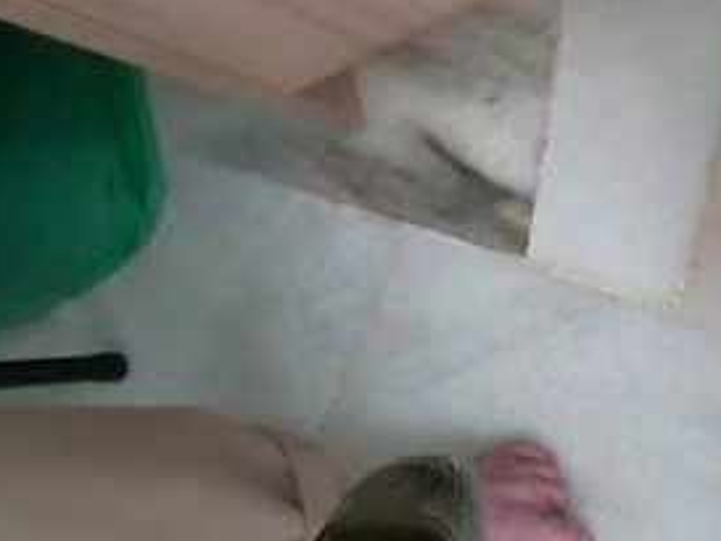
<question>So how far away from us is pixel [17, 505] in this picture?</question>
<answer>about 44.5 cm</answer>
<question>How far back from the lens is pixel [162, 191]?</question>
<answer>about 89.5 cm</answer>
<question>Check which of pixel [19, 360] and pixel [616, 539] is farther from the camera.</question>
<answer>pixel [19, 360]</answer>
